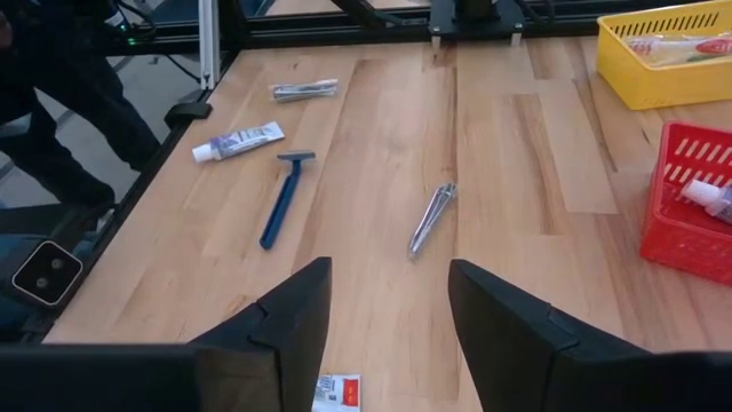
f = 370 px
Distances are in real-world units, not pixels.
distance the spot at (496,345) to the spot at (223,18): 60.7 cm
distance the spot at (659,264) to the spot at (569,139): 14.9 cm
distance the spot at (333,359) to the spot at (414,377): 5.8 cm
